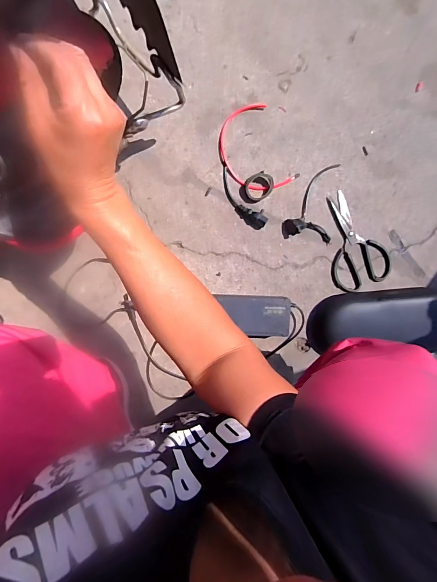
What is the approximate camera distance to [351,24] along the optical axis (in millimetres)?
719

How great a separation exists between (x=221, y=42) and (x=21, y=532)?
2.747ft

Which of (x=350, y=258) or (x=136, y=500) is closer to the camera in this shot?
(x=136, y=500)

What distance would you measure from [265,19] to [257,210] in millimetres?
391

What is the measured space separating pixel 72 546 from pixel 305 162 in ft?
2.43

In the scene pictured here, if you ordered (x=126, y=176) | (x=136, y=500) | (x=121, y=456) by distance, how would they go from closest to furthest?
(x=136, y=500) < (x=121, y=456) < (x=126, y=176)

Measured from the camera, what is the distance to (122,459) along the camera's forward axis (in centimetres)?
28.3

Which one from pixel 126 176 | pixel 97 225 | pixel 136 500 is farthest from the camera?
pixel 126 176

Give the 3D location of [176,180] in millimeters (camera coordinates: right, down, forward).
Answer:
(-89, -235, 729)

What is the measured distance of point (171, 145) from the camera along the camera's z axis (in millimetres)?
724

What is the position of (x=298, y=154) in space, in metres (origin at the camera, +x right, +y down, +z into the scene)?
(0.172, -0.293, 0.740)

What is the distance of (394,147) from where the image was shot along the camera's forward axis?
747mm

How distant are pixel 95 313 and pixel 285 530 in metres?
0.62

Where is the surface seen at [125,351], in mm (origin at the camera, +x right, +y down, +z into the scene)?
(-204, 133, 753)

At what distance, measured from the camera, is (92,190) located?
0.30 m

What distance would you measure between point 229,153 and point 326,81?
0.26 m

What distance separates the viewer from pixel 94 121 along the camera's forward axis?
25.9 centimetres

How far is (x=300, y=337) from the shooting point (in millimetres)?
776

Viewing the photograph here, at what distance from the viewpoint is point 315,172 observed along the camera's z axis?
2.448 ft

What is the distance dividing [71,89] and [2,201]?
290mm

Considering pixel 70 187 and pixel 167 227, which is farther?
pixel 167 227

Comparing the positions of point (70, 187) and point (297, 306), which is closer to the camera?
point (70, 187)

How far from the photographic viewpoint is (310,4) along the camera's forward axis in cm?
71.7
